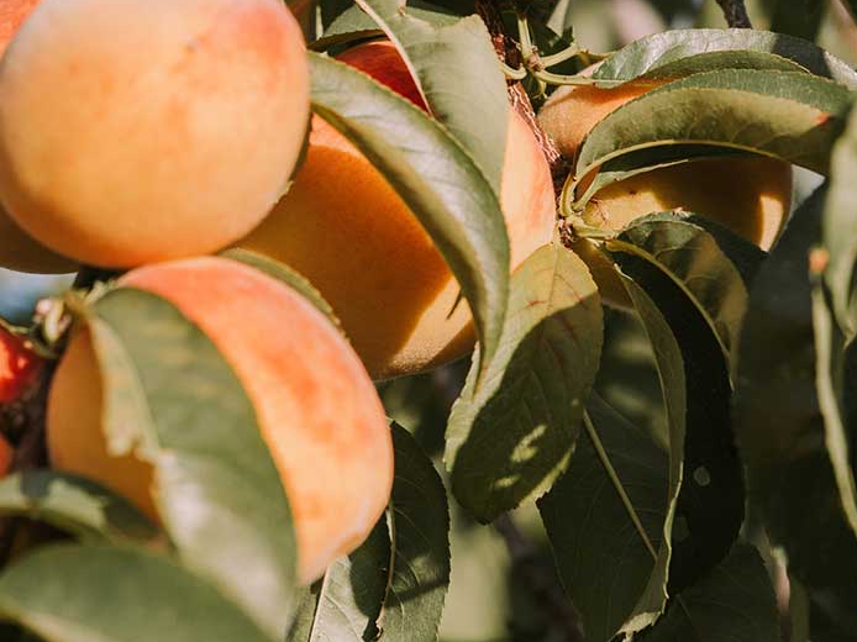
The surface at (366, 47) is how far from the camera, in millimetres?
585 millimetres

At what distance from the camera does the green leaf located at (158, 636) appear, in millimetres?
416 millimetres

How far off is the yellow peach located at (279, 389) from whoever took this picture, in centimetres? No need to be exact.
47 centimetres

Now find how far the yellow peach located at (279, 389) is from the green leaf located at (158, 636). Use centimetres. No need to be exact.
7 centimetres

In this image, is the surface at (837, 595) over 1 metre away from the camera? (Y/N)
N

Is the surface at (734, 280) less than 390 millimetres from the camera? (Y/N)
N

